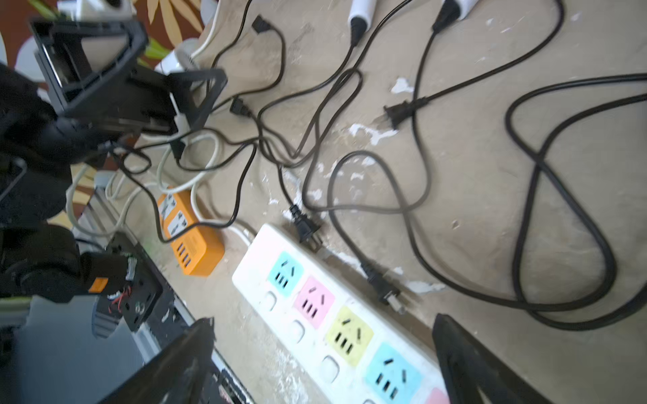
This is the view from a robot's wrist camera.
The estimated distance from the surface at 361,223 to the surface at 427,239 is 0.067m.
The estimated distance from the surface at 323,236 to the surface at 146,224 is 0.372m.
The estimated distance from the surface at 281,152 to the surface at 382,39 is 0.204m.
